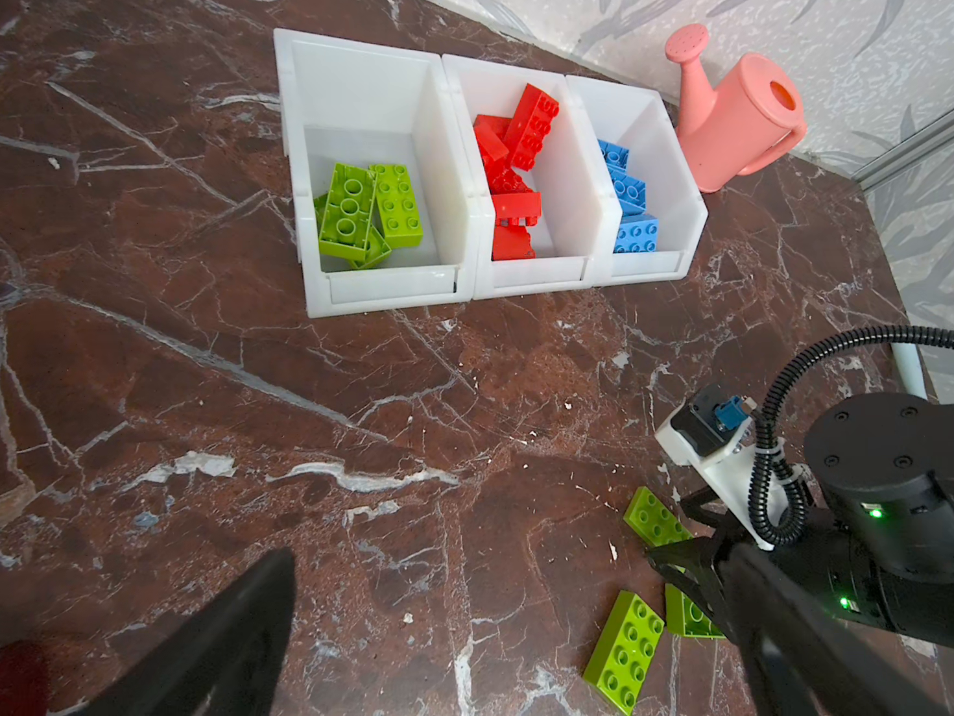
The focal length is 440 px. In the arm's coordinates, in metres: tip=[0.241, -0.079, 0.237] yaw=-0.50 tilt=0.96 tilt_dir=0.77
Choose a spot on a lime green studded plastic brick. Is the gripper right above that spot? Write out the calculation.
Lime green studded plastic brick: at (622, 655)
Where the gripper would land: (367, 553)
Error right in the picture ≈ 0.180 m
Error up in the picture ≈ -0.062 m
Picture right, in the arm's axes = (cos(yaw), sin(yaw)) = (cos(-0.50), sin(-0.50)) = (0.878, -0.479)
Picture up, in the arm's axes = (-sin(yaw), cos(yaw)) = (0.479, 0.878)
Move = error right × picture right + error up × picture up = 0.180 × (0.878, -0.479) + (-0.062) × (0.479, 0.878) = (0.128, -0.141) m
Goal = tip + move = (0.241, -0.079) + (0.128, -0.141) = (0.369, -0.220) m
Distance to move = √(0.128² + (-0.141)²) = 0.190 m
Lined up (within 0.02 m)? 0.190 ≥ 0.02, so no
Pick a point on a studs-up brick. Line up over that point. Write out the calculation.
Studs-up brick: at (536, 108)
Where the gripper would land: (367, 553)
Error right in the picture ≈ 0.092 m
Error up in the picture ≈ 0.330 m
Picture right, in the arm's axes = (cos(yaw), sin(yaw)) = (cos(-0.50), sin(-0.50)) = (0.878, -0.479)
Picture up, in the arm's axes = (-sin(yaw), cos(yaw)) = (0.479, 0.878)
Move = error right × picture right + error up × picture up = 0.092 × (0.878, -0.479) + 0.330 × (0.479, 0.878) = (0.239, 0.246) m
Goal = tip + move = (0.241, -0.079) + (0.239, 0.246) = (0.480, 0.167) m
Distance to move = √(0.239² + 0.246²) = 0.343 m
Lined up before moving (within 0.02 m)? 0.343 ≥ 0.02, so no
